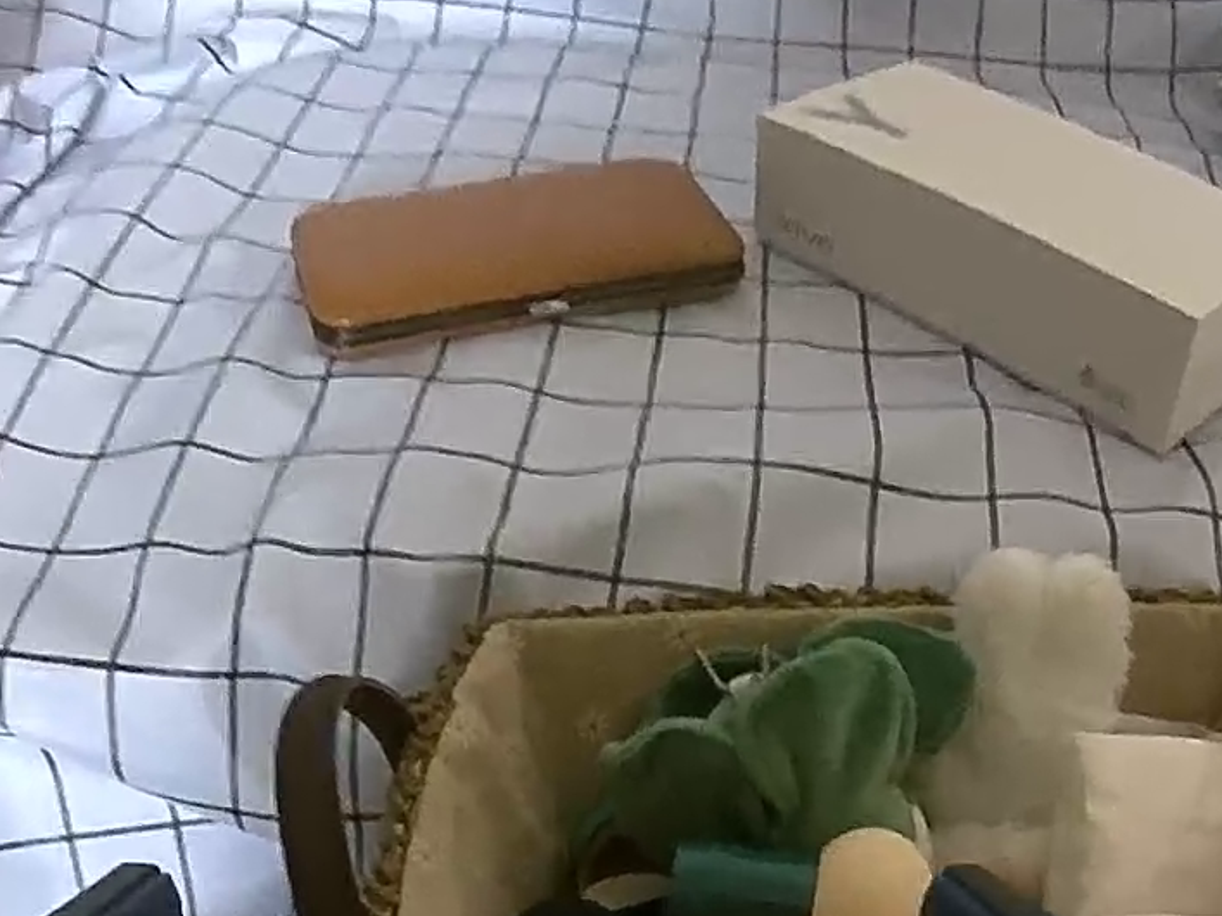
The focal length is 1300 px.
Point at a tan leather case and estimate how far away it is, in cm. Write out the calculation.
Position in the image: (519, 275)
Edges: (298, 285), (727, 218)
Span in the image = √((727 − 298)² + (285 − 218)²) = 434 px
Real span ≈ 14.8 cm
Distance from the camera = focal length × real span / span in the image = 1300 × 14.8 / 434 = 44.3 cm
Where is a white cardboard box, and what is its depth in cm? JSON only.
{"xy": [1027, 267], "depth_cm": 36.8}
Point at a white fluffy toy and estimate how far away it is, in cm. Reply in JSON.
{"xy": [1037, 648], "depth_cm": 30.3}
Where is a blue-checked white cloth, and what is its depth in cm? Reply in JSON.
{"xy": [197, 493], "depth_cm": 36.4}
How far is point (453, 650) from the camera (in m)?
0.32
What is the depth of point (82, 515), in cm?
36.7
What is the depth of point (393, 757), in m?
0.29
